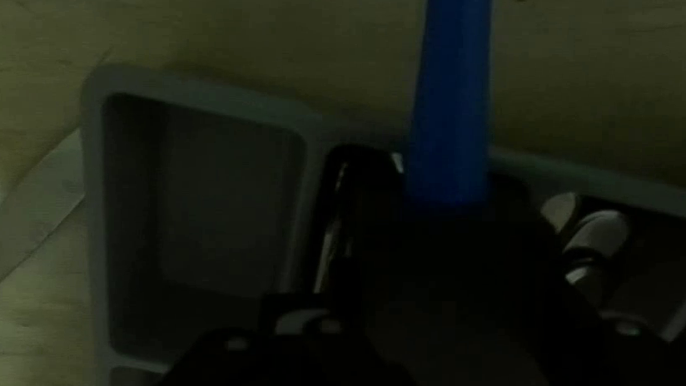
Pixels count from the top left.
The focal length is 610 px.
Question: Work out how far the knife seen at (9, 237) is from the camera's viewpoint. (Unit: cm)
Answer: approximately 25.7 centimetres

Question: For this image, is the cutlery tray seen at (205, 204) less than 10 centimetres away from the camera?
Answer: no

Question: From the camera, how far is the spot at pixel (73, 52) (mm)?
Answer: approximately 213 millimetres

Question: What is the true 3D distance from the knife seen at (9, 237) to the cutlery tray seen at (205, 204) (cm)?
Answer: approximately 9.1 centimetres

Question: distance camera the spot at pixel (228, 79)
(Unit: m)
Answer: approximately 0.214 metres

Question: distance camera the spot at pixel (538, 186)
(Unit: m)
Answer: approximately 0.178 metres

